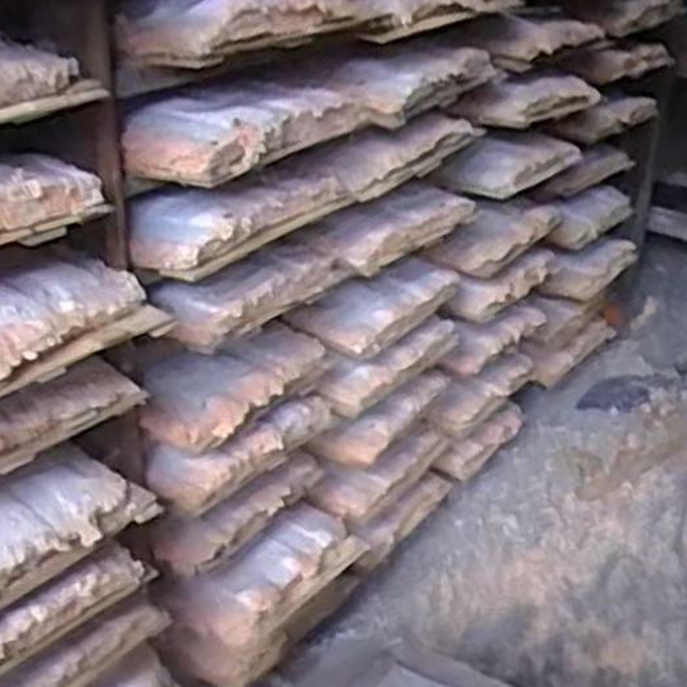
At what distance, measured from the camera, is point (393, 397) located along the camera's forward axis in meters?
1.084

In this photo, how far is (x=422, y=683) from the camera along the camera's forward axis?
80.2 cm

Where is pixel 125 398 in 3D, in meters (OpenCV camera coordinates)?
(-0.163, 0.043, 0.720)

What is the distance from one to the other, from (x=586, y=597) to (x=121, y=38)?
0.874 metres

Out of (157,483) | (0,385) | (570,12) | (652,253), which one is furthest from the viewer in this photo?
(652,253)

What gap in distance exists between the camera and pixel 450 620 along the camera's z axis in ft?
3.913

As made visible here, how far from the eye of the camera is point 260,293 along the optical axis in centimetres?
84.0

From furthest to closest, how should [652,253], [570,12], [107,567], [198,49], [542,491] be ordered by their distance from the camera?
1. [652,253]
2. [542,491]
3. [570,12]
4. [107,567]
5. [198,49]

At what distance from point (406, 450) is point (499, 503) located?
0.264 m

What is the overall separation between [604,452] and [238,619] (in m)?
0.754

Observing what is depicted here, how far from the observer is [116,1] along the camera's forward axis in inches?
28.35

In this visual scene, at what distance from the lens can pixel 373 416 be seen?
1078mm

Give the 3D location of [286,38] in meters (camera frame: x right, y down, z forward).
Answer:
(-0.043, -0.228, 0.750)

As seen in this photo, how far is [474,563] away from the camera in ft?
4.167

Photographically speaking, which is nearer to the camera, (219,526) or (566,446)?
(219,526)

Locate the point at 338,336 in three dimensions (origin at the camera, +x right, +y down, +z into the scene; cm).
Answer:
(-0.6, -0.5, 100.5)

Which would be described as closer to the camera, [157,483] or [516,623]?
[157,483]

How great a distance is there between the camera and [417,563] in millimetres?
1275

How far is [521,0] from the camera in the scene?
1.014m

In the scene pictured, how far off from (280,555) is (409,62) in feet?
1.678

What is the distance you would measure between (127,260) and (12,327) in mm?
140

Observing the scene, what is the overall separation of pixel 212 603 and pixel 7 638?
0.300m

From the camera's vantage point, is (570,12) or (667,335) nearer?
(570,12)
